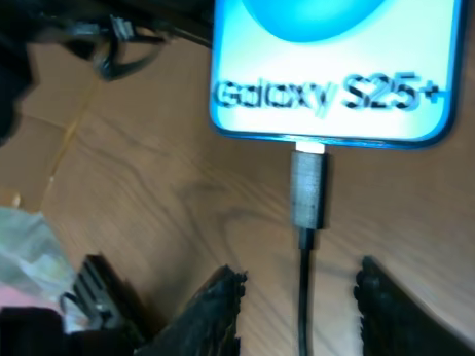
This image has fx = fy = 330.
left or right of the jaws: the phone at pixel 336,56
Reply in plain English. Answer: With respect to the fingers, the phone at pixel 336,56 is located on the right.
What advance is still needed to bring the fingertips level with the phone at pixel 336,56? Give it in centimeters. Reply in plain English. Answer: The approach-axis offset between the TCP and the phone at pixel 336,56 is 2cm.
